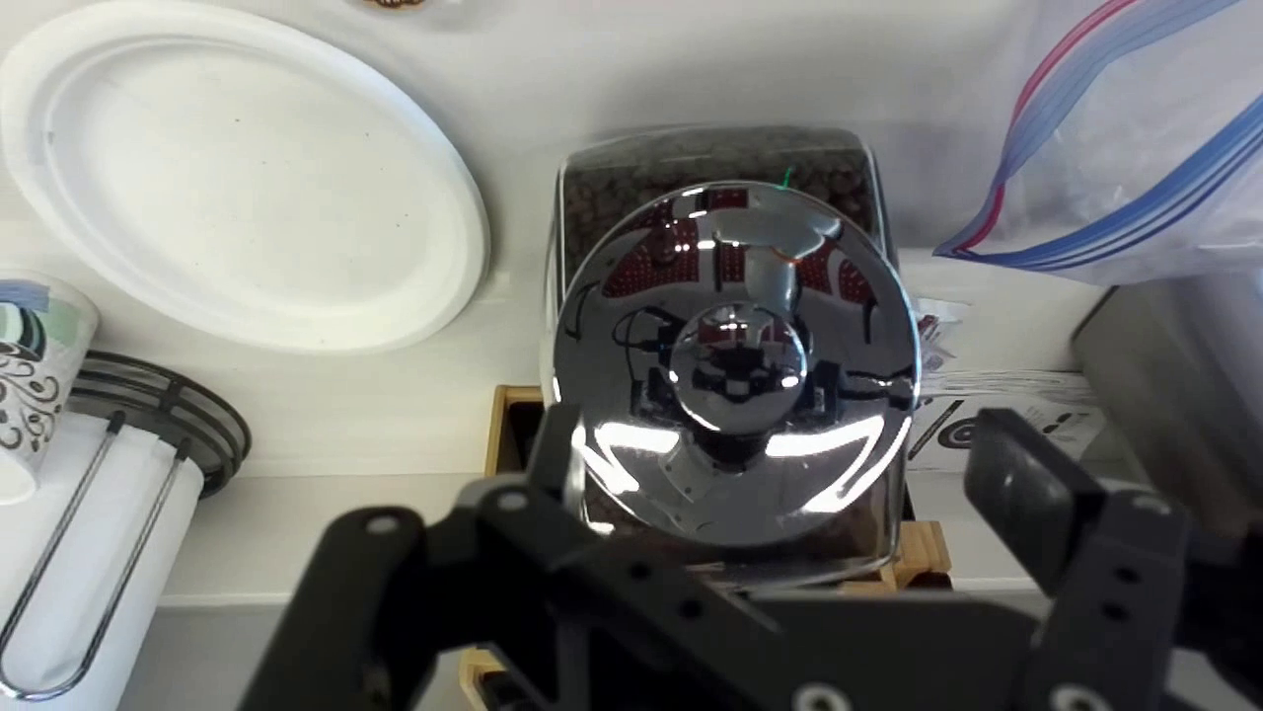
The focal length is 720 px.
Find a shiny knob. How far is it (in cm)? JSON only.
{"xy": [738, 358], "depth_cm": 23.8}
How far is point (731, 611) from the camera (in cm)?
8.4
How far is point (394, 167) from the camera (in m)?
0.372
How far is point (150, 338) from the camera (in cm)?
48.1
